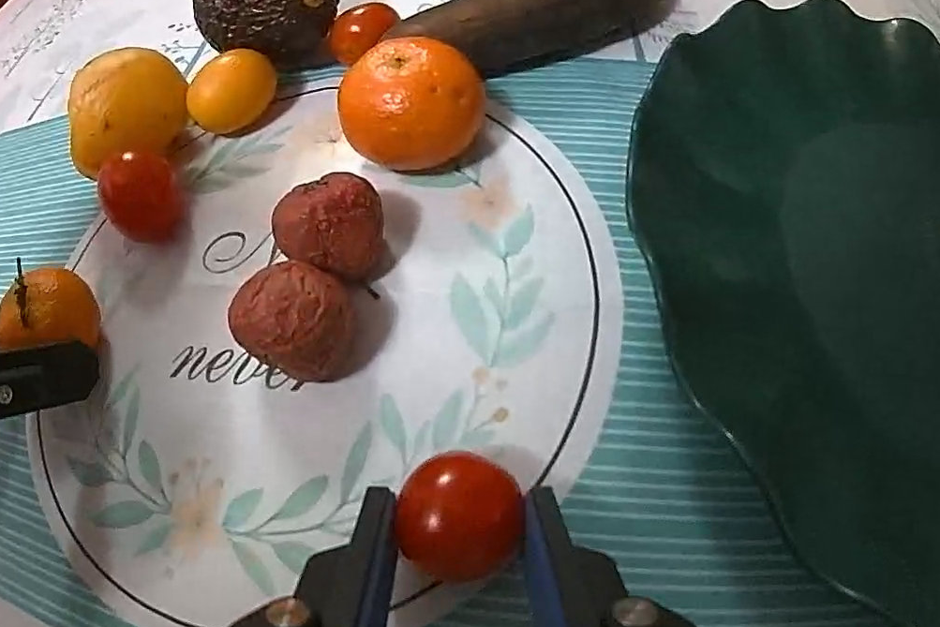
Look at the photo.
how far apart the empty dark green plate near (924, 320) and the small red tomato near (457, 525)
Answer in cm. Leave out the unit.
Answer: 14.4
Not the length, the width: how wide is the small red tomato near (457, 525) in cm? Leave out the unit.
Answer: 2.6
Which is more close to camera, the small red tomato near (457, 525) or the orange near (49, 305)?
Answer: small red tomato
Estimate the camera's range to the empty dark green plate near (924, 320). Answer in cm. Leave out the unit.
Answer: 12.6
